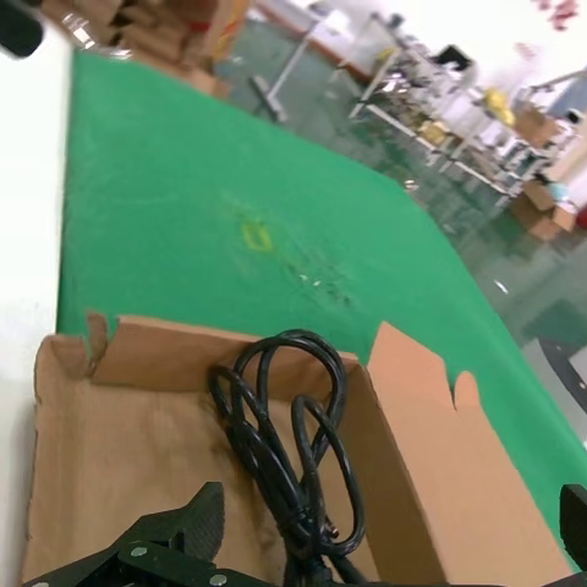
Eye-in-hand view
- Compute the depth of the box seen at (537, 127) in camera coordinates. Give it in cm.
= 481.8
